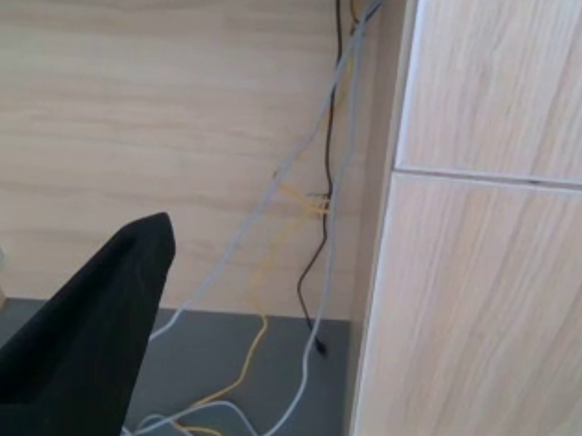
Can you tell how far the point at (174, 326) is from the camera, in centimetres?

117.3

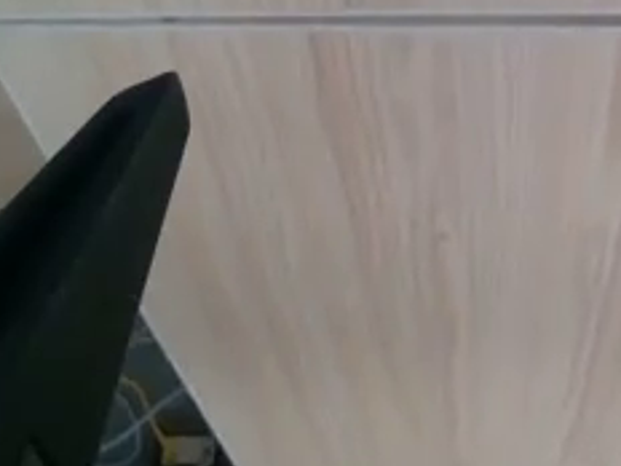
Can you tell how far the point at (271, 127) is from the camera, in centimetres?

46.9

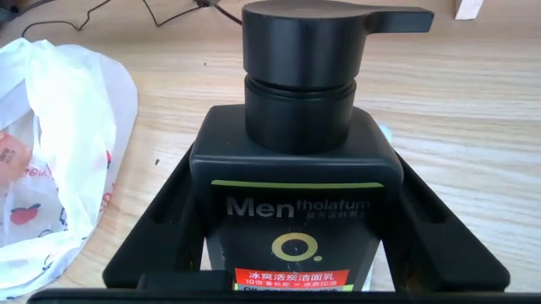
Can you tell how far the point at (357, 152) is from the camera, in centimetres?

8.5

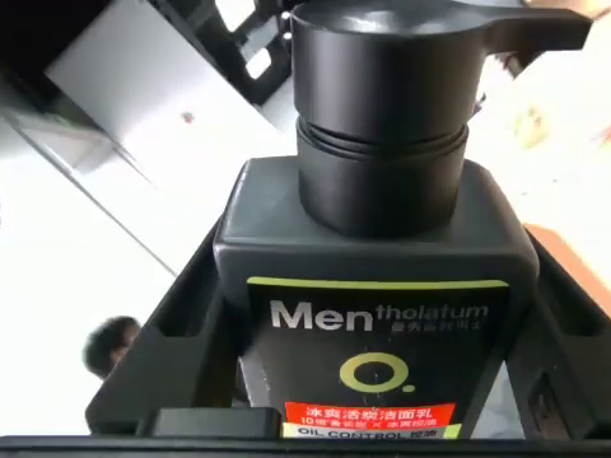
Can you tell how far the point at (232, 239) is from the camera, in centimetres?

8.4

